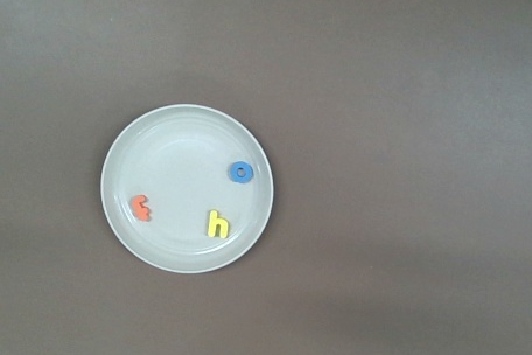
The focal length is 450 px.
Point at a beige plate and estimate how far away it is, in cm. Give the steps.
Pixel: (174, 146)
Edge pixels: (100, 189), (273, 189)
Apparent span = 273 - 100 = 173 px
Physical span ≈ 20.0 cm
Distance = focal length × physical span / apparent span = 450 × 20.0 / 173 = 52.0 cm
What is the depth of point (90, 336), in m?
0.58
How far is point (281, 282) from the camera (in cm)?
57.7
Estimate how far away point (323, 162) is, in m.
0.55
